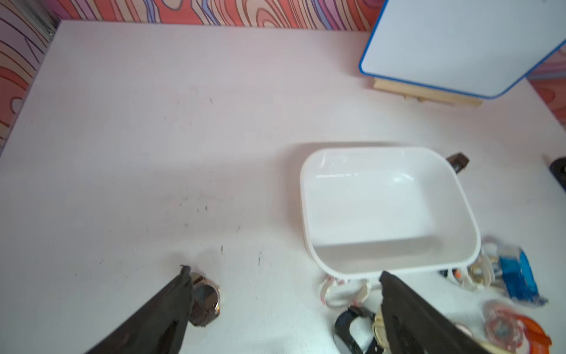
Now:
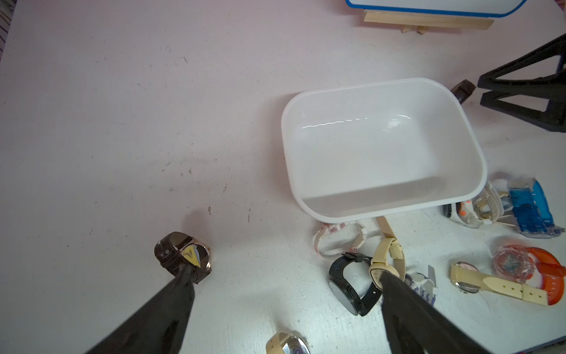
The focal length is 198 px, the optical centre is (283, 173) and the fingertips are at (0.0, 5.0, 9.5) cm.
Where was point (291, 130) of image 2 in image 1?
[308, 178]
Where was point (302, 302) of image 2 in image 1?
[305, 353]
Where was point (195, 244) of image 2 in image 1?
[206, 285]
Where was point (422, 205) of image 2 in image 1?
[423, 267]
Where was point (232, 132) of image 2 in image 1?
[249, 174]
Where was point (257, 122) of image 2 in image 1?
[273, 167]
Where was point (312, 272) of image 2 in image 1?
[317, 322]
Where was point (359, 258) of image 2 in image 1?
[364, 314]
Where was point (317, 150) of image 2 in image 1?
[328, 199]
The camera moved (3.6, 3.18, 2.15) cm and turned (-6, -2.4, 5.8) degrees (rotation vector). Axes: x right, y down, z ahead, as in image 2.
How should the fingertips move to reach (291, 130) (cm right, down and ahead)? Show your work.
Match in image 1: (308, 178)
Lens distortion: small, but non-square pixels can throw off triangulation
Depth by eye ≈ 29.7 cm
Right of the camera ≈ 1.2 cm
Down from the camera ≈ -6.1 cm
From the fingertips = (right, down, depth) - fingertips = (1.2, -6.1, 29.7) - (0.0, 5.0, 9.5) = (1.2, -11.1, 20.2) cm
If I closed now, would that point be between the fingertips? no
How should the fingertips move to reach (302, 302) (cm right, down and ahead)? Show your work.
Match in image 1: (305, 353)
Lens distortion: small
Without the rotation = (305, 353) rotated by (6, 2.4, -5.8) degrees = (327, 316)
Disparity in x = 327 - 302 = 25 px
Pixels from centre = 327 - 283 = 44 px
Depth = (focal length * move right - pixels from centre * move ahead) / disparity = (198 * 3.6 - 44 * 2.15) / 25 = (712.8 - 94.6) / 25 = 618.2 / 25 = 24.7 cm
Right of the camera ≈ 2.3 cm
Down from the camera ≈ 15.1 cm
From the fingertips = (right, down, depth) - fingertips = (2.3, 15.1, 24.7) - (0.0, 5.0, 9.5) = (2.3, 10.1, 15.2) cm
If I closed now, would that point be between the fingertips? no
